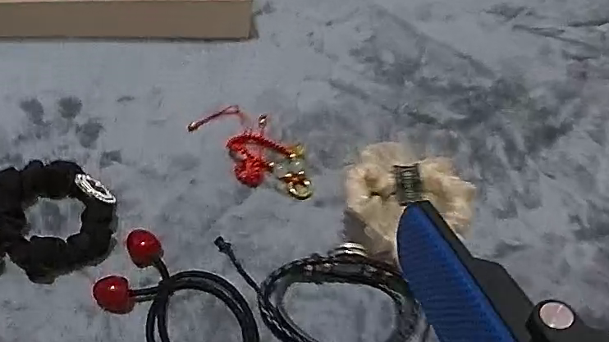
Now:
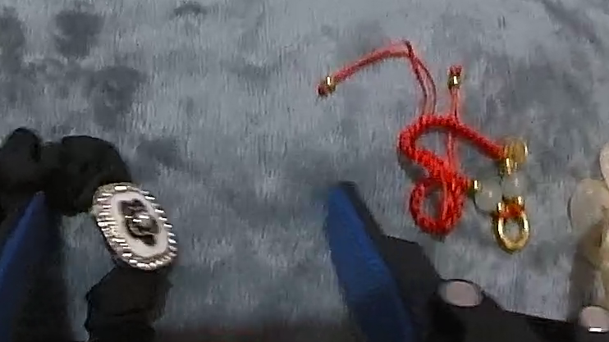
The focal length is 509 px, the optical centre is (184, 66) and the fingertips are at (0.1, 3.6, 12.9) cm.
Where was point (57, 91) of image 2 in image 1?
[60, 132]
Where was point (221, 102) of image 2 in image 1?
[141, 135]
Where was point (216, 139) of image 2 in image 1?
[139, 150]
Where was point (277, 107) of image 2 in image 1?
[169, 136]
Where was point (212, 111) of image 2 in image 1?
[137, 139]
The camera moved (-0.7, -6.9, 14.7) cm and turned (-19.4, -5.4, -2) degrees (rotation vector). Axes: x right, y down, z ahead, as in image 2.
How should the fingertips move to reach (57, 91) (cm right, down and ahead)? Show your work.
In image 1: (60, 132)
Lens distortion: small
Without the rotation = (60, 132) rotated by (19.4, 5.4, 2) degrees = (110, -46)
Parallax in y = -46 − 91 = -137 px
Pixels from centre = -46 − 66 = -112 px
Depth = (focal length × move down − pixels from centre × move ahead) ÷ parallax = (509 × (-6.9) − (-112) × 14.7) ÷ (-137) = (-3512.1 − (-1646.4)) ÷ (-137) = -1865.7 ÷ (-137) = 13.6 cm
Right of the camera = (x − centre x) × depth ÷ focal length = (57 − 184) × 13.6 ÷ 509 = -3.4 cm
Down from the camera = (y − centre y) × depth ÷ focal length = (91 − 66) × 13.6 ÷ 509 = 0.7 cm
From the fingertips = (right, down, depth) − fingertips = (-3.4, 0.7, 13.6) − (0.1, 3.6, 12.9) = (-3.5, -2.9, 0.7) cm
Between the fingers? no
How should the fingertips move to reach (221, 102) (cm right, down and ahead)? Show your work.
In image 1: (141, 135)
Lens distortion: small
Without the rotation = (141, 135) rotated by (19.4, 5.4, 2) degrees = (190, -40)
Parallax in y = -40 − 102 = -142 px
Pixels from centre = -40 − 66 = -106 px
Depth = (focal length × move down − pixels from centre × move ahead) ÷ parallax = (509 × (-6.9) − (-106) × 14.7) ÷ (-142) = (-3512.1 − (-1558.2)) ÷ (-142) = -1953.9 ÷ (-142) = 13.8 cm
Right of the camera = (x − centre x) × depth ÷ focal length = (221 − 184) × 13.8 ÷ 509 = 1.0 cm
Down from the camera = (y − centre y) × depth ÷ focal length = (102 − 66) × 13.8 ÷ 509 = 1.0 cm
From the fingertips = (right, down, depth) − fingertips = (1.0, 1.0, 13.8) − (0.1, 3.6, 12.9) = (0.9, -2.6, 0.9) cm
Between the fingers? no
